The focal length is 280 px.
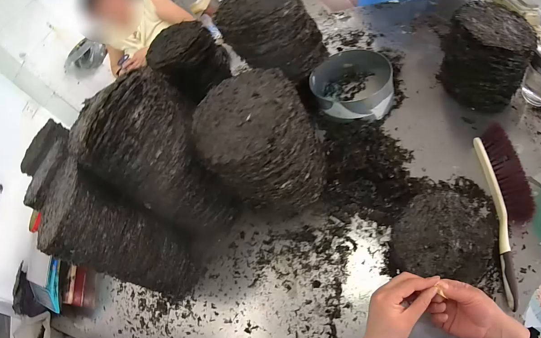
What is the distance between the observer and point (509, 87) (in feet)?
1.416

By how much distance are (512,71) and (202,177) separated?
2.270 ft

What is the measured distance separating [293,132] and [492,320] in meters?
0.408

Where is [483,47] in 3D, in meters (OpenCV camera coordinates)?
(0.407, -0.260, 0.393)

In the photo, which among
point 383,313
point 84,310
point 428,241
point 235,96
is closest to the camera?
point 383,313

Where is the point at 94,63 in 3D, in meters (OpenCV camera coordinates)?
(-1.163, -0.729, 1.480)

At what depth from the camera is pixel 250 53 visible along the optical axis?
0.630 meters

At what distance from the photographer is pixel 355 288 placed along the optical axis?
46.2cm

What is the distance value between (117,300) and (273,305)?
56.9 centimetres

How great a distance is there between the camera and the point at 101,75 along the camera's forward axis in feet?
5.331

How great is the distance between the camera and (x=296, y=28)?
58.9 centimetres

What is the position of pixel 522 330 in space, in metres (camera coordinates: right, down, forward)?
(0.328, 0.200, 0.202)

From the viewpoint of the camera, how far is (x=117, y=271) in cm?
53.2

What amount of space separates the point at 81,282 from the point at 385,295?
1.075 metres

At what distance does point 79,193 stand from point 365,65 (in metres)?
0.776

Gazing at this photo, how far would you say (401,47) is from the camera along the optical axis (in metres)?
0.745

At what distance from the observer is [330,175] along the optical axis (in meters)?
0.595

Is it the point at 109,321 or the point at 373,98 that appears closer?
the point at 373,98

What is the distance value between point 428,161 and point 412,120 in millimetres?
120

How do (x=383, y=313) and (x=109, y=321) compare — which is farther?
(x=109, y=321)

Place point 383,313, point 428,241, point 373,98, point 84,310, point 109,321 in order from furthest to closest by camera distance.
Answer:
point 84,310
point 109,321
point 373,98
point 428,241
point 383,313

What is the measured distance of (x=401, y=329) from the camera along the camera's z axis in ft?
0.893

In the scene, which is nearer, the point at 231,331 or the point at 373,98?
the point at 231,331
